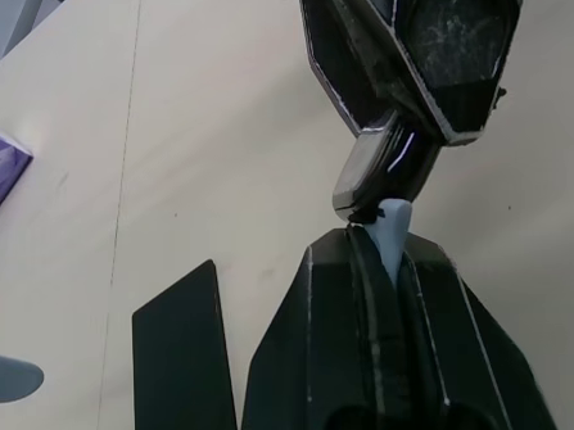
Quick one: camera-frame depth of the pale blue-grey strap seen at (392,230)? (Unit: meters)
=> Approximately 0.08 m.
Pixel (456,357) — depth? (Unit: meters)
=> It's about 0.06 m away.
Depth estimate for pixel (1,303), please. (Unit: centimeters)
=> That's 37 cm.
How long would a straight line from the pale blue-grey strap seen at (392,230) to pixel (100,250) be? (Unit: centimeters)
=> About 28 cm, straight-line.
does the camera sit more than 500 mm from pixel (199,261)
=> no
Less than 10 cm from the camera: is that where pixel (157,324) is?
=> no
